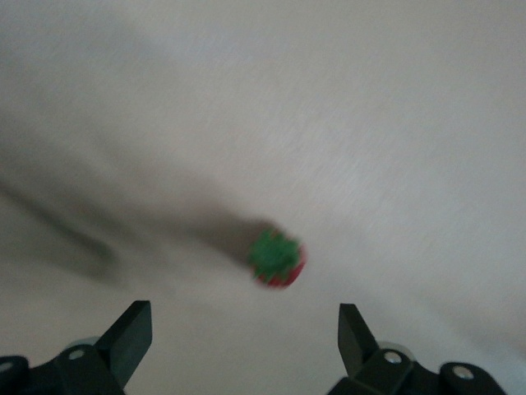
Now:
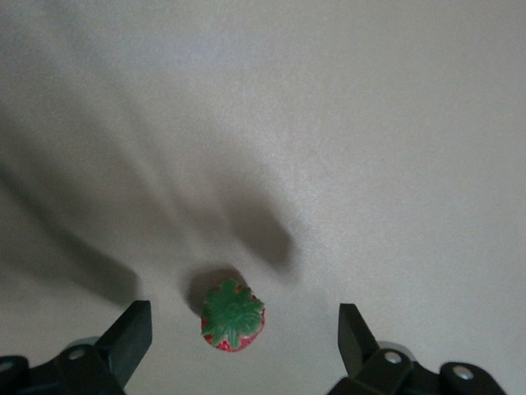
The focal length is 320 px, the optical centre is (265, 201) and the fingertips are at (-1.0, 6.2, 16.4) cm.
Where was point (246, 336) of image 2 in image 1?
[294, 268]
